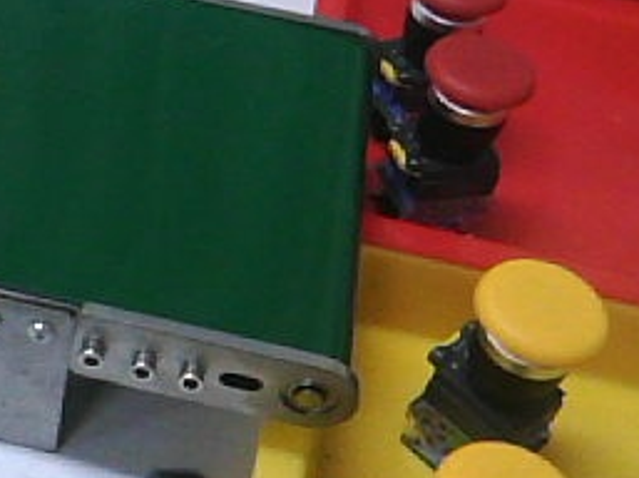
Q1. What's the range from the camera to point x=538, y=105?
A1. 553 mm

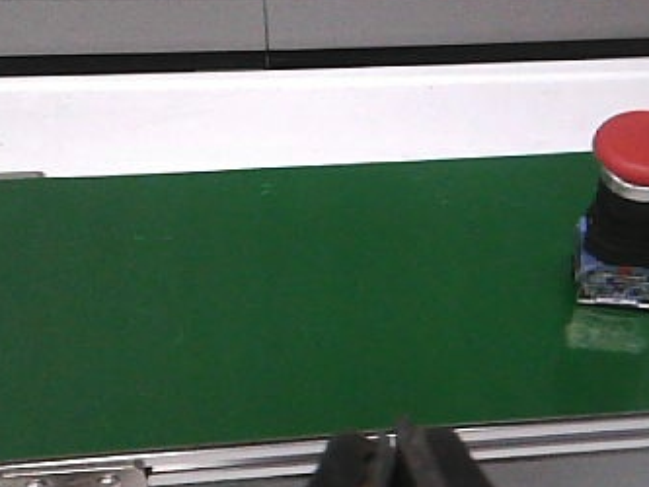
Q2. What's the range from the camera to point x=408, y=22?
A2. 602 mm

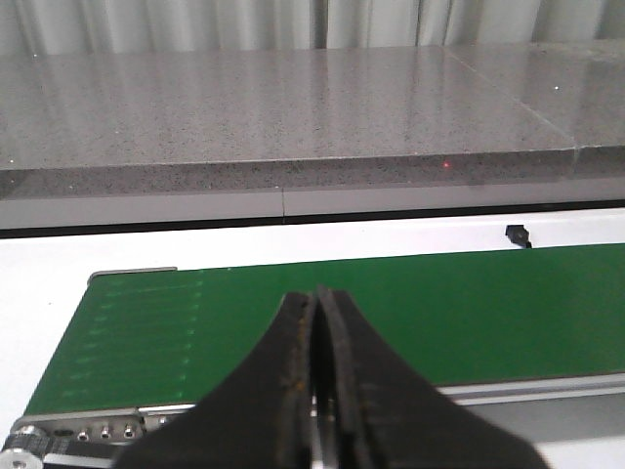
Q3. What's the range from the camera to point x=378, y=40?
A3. 1153 mm

